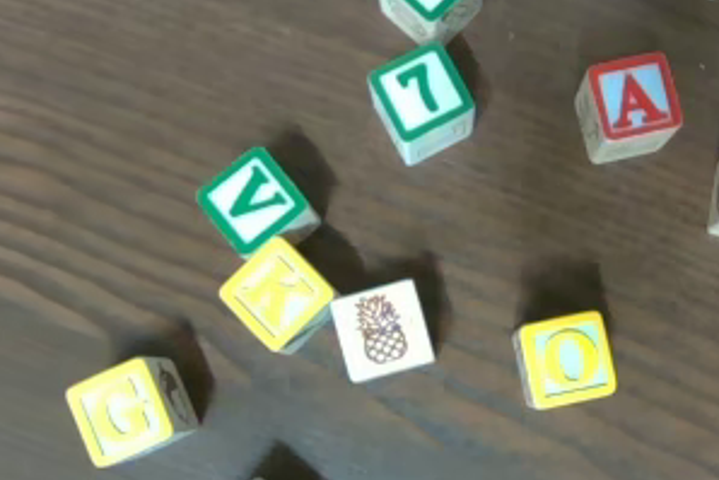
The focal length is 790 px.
Tell me the width of the yellow block at (276, 295) in the real world. I need it in inches. Just the number.

1.3

How far is the yellow-faced cube at (131, 404) from me, looking through this camera (inches)? Just the number.

10.7

